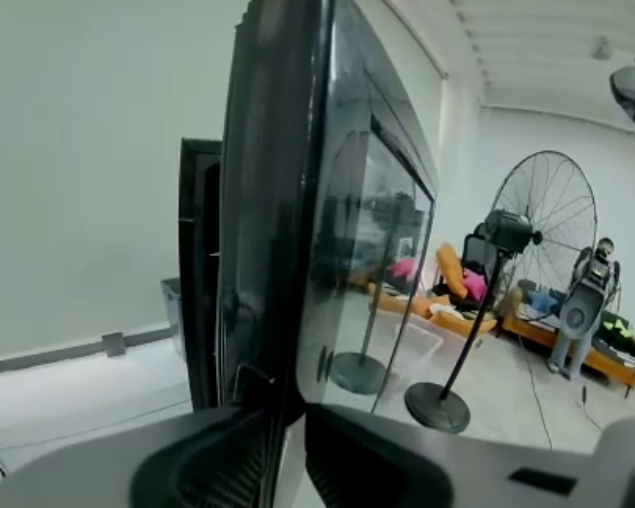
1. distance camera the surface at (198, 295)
30.2 cm.
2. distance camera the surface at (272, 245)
8.8 cm.
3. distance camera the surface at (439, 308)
176.1 cm.
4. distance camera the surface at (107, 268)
57.8 cm.
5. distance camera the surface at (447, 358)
150.6 cm.
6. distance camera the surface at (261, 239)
8.9 cm.
